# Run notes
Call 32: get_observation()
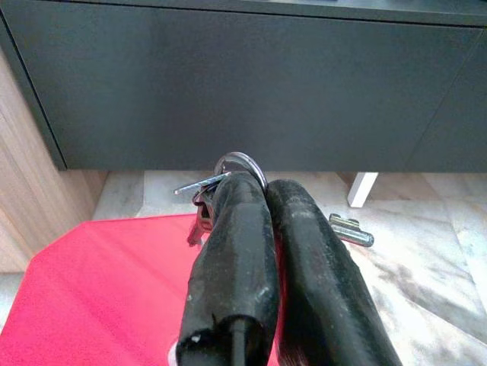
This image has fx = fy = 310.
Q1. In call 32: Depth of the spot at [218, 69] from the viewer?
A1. Around 534 mm

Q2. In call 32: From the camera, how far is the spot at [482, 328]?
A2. Around 705 mm

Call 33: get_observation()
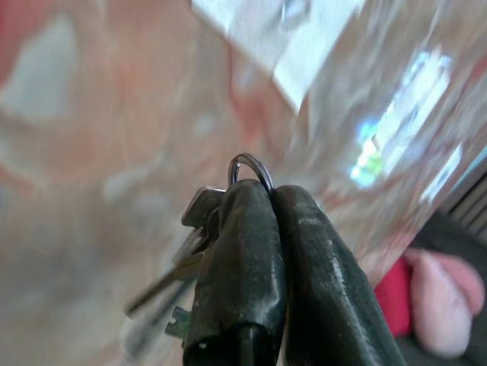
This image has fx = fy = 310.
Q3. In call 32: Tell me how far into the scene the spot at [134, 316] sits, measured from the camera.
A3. Around 223 mm

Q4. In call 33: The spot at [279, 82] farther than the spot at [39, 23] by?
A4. Around 74 mm

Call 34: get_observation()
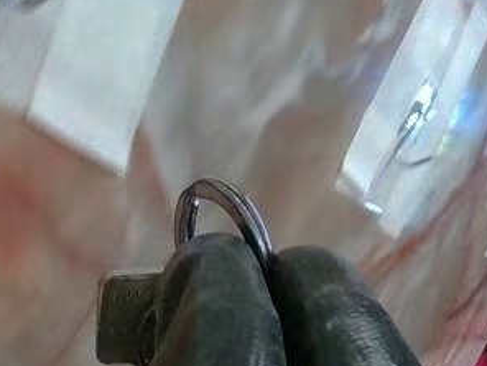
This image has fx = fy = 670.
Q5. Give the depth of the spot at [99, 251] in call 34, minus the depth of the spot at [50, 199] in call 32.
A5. -456 mm

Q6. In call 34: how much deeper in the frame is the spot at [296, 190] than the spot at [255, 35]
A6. Around 56 mm

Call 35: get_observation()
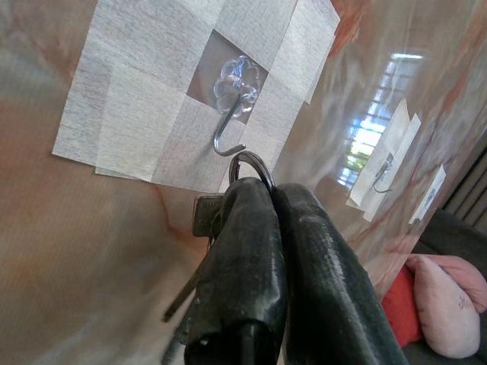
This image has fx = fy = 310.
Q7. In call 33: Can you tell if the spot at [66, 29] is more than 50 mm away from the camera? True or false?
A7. True

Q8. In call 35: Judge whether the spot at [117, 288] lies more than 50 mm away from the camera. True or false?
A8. True

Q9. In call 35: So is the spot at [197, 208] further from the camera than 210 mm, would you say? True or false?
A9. False

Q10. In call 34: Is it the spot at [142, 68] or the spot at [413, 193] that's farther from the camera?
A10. The spot at [413, 193]

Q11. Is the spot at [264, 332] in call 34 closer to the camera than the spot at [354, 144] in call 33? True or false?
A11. True

